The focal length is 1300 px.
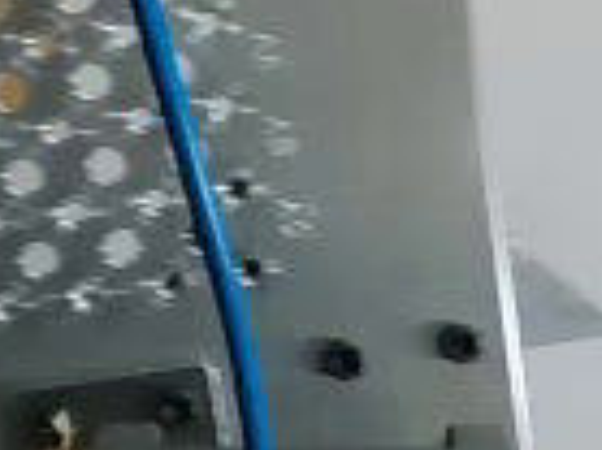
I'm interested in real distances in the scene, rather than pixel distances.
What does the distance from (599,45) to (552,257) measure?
5.6 centimetres

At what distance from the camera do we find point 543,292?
339mm

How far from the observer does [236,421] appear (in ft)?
1.039

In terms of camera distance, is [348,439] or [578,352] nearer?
[348,439]

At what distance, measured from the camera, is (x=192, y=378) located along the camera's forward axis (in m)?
0.314

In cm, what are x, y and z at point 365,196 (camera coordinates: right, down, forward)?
(1.6, -0.7, 31.7)

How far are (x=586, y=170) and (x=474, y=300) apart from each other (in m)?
0.051

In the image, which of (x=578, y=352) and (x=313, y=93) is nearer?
(x=313, y=93)

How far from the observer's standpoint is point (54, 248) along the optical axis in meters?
0.312

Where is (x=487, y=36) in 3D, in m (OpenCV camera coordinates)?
(0.047, -0.048, 0.338)

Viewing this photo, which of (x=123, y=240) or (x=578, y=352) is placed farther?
(x=578, y=352)

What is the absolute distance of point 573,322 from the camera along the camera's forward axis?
0.340 meters

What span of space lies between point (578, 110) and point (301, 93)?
3.00 inches

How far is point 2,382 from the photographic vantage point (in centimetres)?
31.3

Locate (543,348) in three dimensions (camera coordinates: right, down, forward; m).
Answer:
(0.067, 0.034, 0.359)

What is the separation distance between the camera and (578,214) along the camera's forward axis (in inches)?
13.64

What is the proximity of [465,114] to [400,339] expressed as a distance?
57 millimetres

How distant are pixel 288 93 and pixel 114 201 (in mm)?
49

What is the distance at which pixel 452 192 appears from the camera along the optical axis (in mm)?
319

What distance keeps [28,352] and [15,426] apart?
1.9 centimetres

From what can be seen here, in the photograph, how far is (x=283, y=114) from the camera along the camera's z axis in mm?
314
